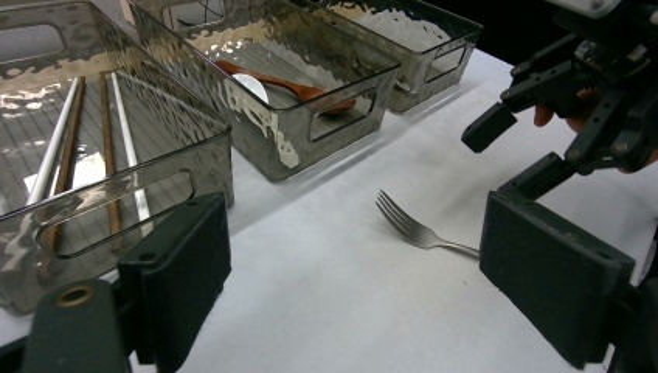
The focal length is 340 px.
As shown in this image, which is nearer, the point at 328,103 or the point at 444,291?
the point at 444,291

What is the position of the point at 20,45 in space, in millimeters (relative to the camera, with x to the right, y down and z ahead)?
(-307, -141, 334)

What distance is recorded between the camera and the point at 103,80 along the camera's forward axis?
36.3 centimetres

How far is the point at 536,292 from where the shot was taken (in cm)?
7.9

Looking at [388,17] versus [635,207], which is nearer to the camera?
[635,207]

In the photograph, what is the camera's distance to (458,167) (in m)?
0.347

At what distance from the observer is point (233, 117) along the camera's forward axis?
29.4cm

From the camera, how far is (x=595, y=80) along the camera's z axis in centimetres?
22.0

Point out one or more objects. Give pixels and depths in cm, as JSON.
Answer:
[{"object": "fork", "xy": [416, 229], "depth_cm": 27.9}]

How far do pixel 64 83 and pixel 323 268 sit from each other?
1.113 feet

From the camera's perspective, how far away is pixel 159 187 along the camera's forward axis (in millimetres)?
272

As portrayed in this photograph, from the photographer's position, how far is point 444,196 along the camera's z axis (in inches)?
12.35

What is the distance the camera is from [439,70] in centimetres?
40.4

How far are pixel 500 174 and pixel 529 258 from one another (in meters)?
0.299

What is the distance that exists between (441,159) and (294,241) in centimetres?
18.6

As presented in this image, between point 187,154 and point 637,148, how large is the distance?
254mm

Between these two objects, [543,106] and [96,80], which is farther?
[96,80]

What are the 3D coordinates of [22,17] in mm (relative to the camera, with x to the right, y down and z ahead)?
(-281, -155, 307)
